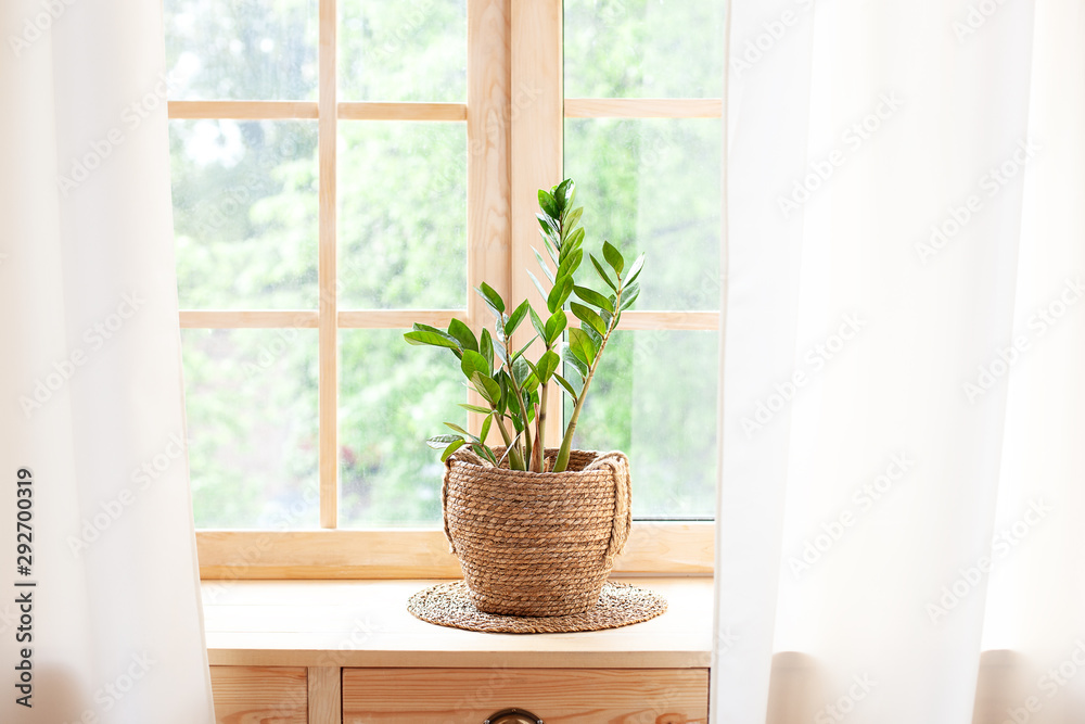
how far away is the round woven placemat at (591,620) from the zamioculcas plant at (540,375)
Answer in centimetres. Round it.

Estimated: 32 centimetres.

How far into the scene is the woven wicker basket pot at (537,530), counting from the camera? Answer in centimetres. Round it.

The depth is 128 centimetres.

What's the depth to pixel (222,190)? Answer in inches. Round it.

That's 61 inches.

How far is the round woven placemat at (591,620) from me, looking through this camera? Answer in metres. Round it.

Around 1.33 metres.

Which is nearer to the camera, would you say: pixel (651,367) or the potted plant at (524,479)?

The potted plant at (524,479) is the nearer one.

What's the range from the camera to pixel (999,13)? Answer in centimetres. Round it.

Around 120 centimetres.

